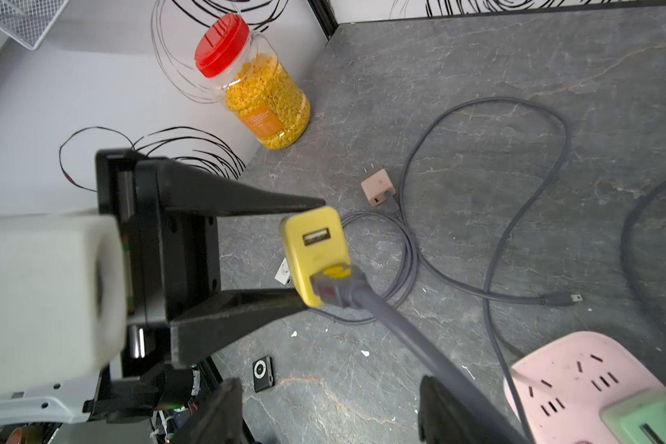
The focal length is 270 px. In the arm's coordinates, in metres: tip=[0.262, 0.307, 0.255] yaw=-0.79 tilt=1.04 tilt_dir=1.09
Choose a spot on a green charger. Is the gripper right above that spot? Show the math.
Green charger: at (638, 419)
Where the gripper would land: (440, 395)
Gap right in the picture ≈ 0.127 m
Gap up in the picture ≈ -0.013 m
Picture right, in the arm's axes = (cos(yaw), sin(yaw)) = (cos(-0.79), sin(-0.79)) = (0.704, -0.710)
Picture up, in the arm's axes = (-sin(yaw), cos(yaw)) = (0.710, 0.704)
Move = gap right × picture right + gap up × picture up = 0.127 × (0.704, -0.710) + (-0.013) × (0.710, 0.704) = (0.080, -0.099) m
New position = tip + move = (0.262, 0.307) + (0.080, -0.099) = (0.342, 0.208) m
Length of the move = √(0.080² + (-0.099)²) = 0.127 m
Lined up (within 0.02 m)? 0.127 ≥ 0.02, so no
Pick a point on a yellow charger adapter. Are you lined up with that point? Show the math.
Yellow charger adapter: at (311, 231)
Where the gripper would land: (440, 395)
Gap right in the picture ≈ -0.006 m
Gap up in the picture ≈ 0.058 m
Picture right, in the arm's axes = (cos(yaw), sin(yaw)) = (cos(-0.79), sin(-0.79)) = (0.704, -0.710)
Picture up, in the arm's axes = (-sin(yaw), cos(yaw)) = (0.710, 0.704)
Move = gap right × picture right + gap up × picture up = -0.006 × (0.704, -0.710) + 0.058 × (0.710, 0.704) = (0.037, 0.045) m
New position = tip + move = (0.262, 0.307) + (0.037, 0.045) = (0.299, 0.352) m
Length of the move = √(0.037² + 0.045²) = 0.058 m
Lined up (within 0.02 m)? 0.058 ≥ 0.02, so no
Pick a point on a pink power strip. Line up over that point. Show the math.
Pink power strip: at (582, 373)
Where the gripper would land: (440, 395)
Gap right in the picture ≈ 0.117 m
Gap up in the picture ≈ 0.015 m
Picture right, in the arm's axes = (cos(yaw), sin(yaw)) = (cos(-0.79), sin(-0.79)) = (0.704, -0.710)
Picture up, in the arm's axes = (-sin(yaw), cos(yaw)) = (0.710, 0.704)
Move = gap right × picture right + gap up × picture up = 0.117 × (0.704, -0.710) + 0.015 × (0.710, 0.704) = (0.093, -0.073) m
New position = tip + move = (0.262, 0.307) + (0.093, -0.073) = (0.355, 0.234) m
Length of the move = √(0.093² + (-0.073)²) = 0.118 m
Lined up before moving (within 0.02 m)? 0.118 ≥ 0.02, so no
